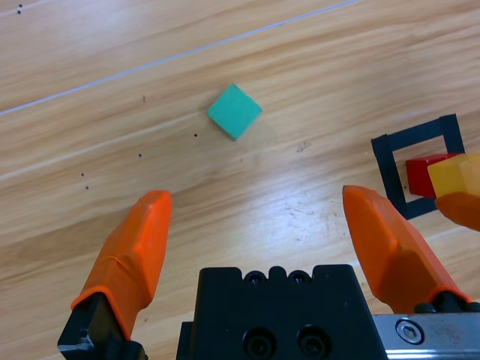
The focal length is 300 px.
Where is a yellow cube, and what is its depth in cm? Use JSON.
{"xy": [455, 174], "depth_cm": 26.1}
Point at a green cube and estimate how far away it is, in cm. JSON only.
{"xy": [235, 110], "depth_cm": 29.1}
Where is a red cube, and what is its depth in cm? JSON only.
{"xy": [421, 185], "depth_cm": 32.0}
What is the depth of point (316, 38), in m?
0.33
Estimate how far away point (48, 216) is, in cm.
33.7
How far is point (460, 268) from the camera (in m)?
0.35
